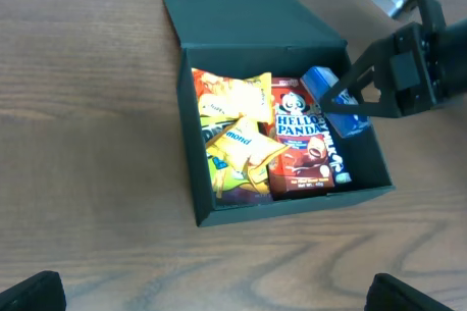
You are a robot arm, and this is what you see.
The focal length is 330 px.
Q: In a straight line, how far is the red Hello Panda box seen at (302,142) from the fingertips in meters? No need to be exact. Digits only.
A: 0.30
